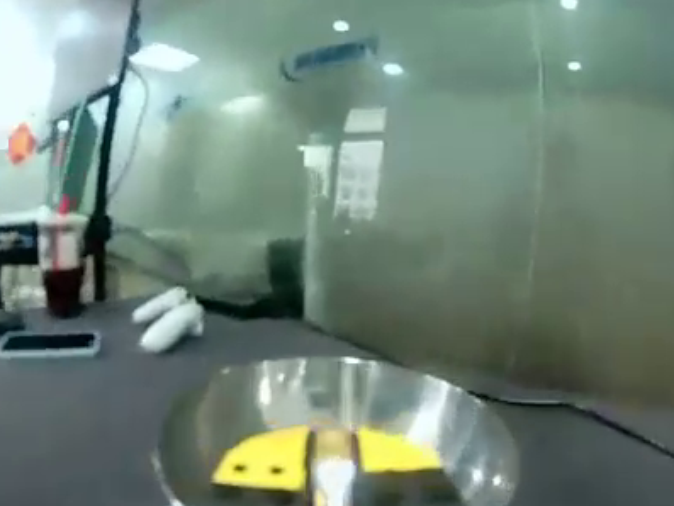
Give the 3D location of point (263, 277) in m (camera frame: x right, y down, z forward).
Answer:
(-0.163, 0.055, 0.784)

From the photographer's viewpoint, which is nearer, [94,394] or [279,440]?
[279,440]

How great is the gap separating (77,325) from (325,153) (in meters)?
0.546

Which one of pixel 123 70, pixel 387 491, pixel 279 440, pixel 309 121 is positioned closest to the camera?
pixel 387 491

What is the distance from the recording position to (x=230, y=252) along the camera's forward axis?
848mm

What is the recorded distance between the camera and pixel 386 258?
0.600 metres

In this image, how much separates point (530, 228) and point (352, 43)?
0.469 metres

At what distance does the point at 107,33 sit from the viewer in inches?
20.13

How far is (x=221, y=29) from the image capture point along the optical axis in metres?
0.844

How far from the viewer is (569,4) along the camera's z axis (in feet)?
1.191

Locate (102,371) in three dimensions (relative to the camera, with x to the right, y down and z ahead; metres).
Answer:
(-0.290, 0.144, 0.354)

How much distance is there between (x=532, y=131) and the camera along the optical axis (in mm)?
436

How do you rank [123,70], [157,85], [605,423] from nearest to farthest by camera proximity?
1. [605,423]
2. [123,70]
3. [157,85]

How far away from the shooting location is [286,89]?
71.1cm

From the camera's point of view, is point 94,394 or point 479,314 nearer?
point 94,394

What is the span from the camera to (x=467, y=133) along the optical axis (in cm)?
49.7

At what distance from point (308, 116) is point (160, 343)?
1.650 ft

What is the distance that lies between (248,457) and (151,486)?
0.205 metres

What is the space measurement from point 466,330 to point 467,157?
264 millimetres

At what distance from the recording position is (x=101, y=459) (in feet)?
0.685

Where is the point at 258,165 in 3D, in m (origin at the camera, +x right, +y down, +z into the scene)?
(-0.174, -0.197, 0.771)

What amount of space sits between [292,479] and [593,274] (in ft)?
1.589
